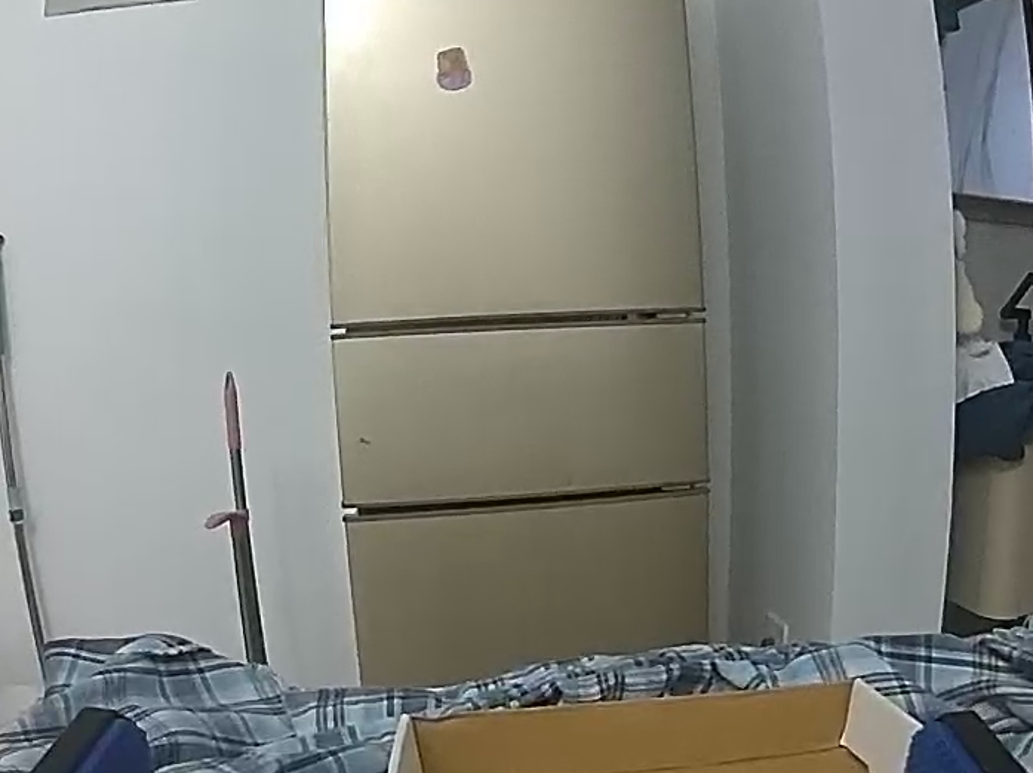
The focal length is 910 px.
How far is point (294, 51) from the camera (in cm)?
159.2
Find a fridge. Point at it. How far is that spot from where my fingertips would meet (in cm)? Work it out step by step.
Where the fingertips would meet: at (529, 690), depth ≈ 13.1 cm
Fridge: at (510, 111), depth ≈ 118.9 cm
Ahead = object depth - fingertip depth = 118.9 - 13.1 = 105.8 cm
Right of the fingertips ≈ -2.7 cm
Down from the fingertips ≈ -50.2 cm
Total distance = sqrt(ahead^2 + right^2 + down^2) = sqrt(105.8^2 + (-2.7)^2 + (-50.2)^2) = 117.1 cm
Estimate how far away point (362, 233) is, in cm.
118.2
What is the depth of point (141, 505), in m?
1.658
